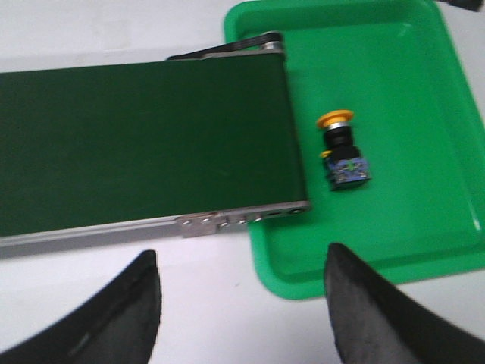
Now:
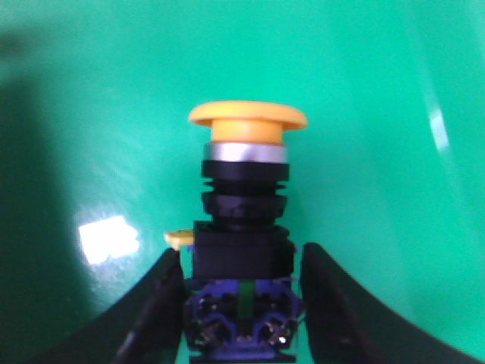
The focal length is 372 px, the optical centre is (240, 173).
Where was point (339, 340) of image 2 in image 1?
on the gripper
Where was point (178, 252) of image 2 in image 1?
on the gripper
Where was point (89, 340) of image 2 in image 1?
on the gripper
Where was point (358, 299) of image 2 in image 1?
on the gripper
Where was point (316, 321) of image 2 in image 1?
on the gripper
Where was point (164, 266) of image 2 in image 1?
on the gripper
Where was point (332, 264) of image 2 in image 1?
on the gripper
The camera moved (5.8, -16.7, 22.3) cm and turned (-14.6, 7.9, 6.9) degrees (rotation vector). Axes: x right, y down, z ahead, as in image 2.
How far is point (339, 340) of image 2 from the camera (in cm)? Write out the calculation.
Same point in image 1: it moves with the camera, so can't triangulate
Depth by eye ≈ 7.9 cm
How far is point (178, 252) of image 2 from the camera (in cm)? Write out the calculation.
Same point in image 1: it moves with the camera, so can't triangulate
Depth by eye ≈ 10.7 cm
